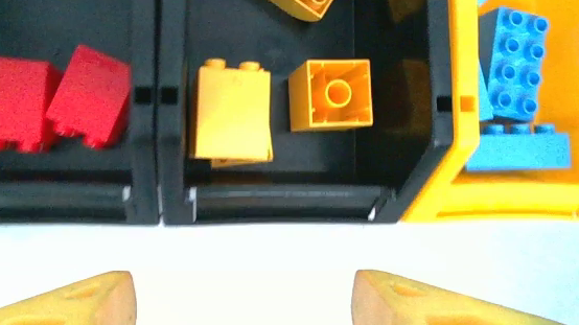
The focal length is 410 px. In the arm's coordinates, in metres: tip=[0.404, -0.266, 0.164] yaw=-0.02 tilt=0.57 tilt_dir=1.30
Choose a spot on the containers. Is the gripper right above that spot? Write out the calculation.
Containers: at (149, 43)
Going straight down, the gripper lands at: (203, 225)
Error right in the picture: about -0.026 m
Error up in the picture: about 0.078 m
Picture right, in the arm's axes = (cos(yaw), sin(yaw)) = (cos(-0.02), sin(-0.02)) = (1.000, -0.020)
Picture up, in the arm's axes = (-sin(yaw), cos(yaw)) = (0.020, 1.000)
Move = error right * picture right + error up * picture up = -0.026 * (1.000, -0.020) + 0.078 * (0.020, 1.000) = (-0.024, 0.079) m
Target = tip + move = (0.404, -0.266) + (-0.024, 0.079) = (0.380, -0.187) m
Length of the move = sqrt((-0.024)^2 + 0.079^2) = 0.083 m
Lined up (within 0.02 m)? 0.083 >= 0.02, so no
